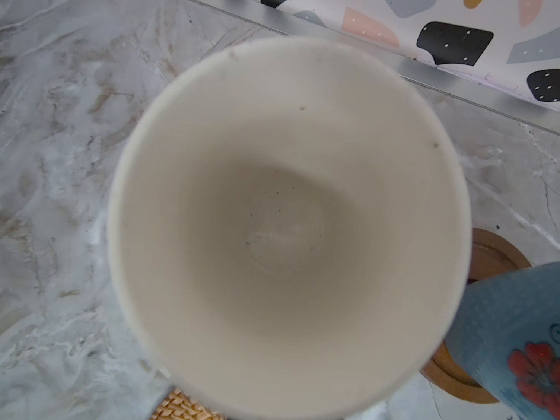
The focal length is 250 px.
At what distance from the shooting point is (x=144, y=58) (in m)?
0.201

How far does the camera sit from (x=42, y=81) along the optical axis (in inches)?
7.51

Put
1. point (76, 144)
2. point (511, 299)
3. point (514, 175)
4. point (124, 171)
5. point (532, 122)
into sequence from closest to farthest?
point (124, 171), point (511, 299), point (76, 144), point (514, 175), point (532, 122)

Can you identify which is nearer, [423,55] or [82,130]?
[82,130]

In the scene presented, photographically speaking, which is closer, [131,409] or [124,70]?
[131,409]

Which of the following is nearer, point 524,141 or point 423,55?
point 524,141

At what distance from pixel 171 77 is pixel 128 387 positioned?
8.08 inches

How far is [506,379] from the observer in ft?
0.358

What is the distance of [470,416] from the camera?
6.44 inches

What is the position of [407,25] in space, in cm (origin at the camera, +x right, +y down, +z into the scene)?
(11.0, -14.8, 22.5)

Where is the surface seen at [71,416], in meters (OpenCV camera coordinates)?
(-0.127, 0.118, 0.147)

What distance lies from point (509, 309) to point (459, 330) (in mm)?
39

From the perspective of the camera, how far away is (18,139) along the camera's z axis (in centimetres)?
18.0

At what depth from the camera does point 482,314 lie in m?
0.127

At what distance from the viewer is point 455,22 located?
0.693 ft

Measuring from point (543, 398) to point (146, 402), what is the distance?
20.0cm

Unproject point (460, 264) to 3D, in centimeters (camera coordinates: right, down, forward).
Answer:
(4.1, 1.2, 5.6)

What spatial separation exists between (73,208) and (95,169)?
29 mm

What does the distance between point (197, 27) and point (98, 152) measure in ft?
0.396

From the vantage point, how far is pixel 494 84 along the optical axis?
9.57 inches

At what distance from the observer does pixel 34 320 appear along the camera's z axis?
0.514 ft

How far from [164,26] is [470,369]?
0.310 meters

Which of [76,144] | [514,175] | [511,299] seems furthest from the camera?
[514,175]
